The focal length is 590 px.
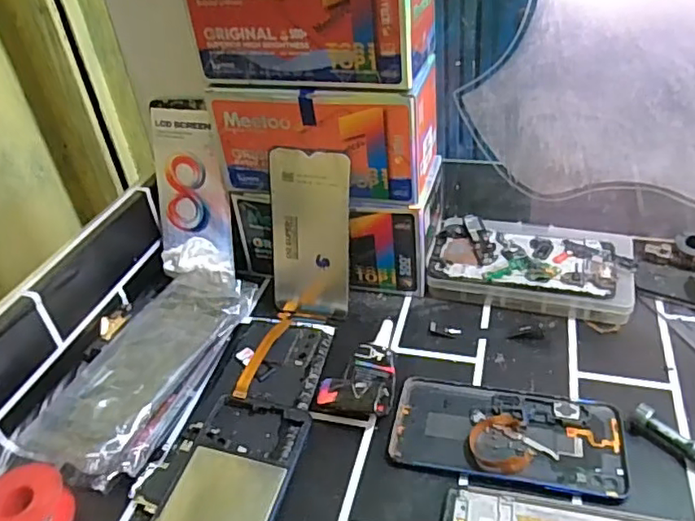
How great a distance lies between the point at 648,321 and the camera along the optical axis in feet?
1.579

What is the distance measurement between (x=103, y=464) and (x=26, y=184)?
2.238 feet

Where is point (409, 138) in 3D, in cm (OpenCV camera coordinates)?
(4.8, -9.4, 44.8)

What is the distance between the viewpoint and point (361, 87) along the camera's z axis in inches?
17.16

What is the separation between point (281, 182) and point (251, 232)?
82 mm

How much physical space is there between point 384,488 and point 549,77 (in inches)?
13.77

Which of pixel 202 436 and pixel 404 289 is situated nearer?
pixel 202 436

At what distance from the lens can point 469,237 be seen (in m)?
0.548

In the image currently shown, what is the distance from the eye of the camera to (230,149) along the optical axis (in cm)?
50.1

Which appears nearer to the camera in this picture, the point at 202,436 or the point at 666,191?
the point at 202,436

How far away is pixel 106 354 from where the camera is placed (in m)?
0.479

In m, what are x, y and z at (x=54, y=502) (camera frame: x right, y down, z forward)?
(-0.189, 0.156, 0.389)

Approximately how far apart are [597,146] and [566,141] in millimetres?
26

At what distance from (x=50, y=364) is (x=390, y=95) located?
0.339 metres

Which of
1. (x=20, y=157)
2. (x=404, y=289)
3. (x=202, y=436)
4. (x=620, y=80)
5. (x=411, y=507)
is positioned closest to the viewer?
(x=411, y=507)

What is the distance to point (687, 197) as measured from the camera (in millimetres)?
508

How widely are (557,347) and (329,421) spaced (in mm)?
191

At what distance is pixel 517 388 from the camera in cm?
44.2

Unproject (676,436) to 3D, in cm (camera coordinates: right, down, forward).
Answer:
(21.6, 11.5, 38.8)

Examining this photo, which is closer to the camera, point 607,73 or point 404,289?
point 607,73

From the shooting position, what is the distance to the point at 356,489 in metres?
0.396

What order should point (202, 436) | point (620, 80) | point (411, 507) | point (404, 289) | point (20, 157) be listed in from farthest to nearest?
point (20, 157) → point (404, 289) → point (620, 80) → point (202, 436) → point (411, 507)

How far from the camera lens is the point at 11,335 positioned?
0.440 metres
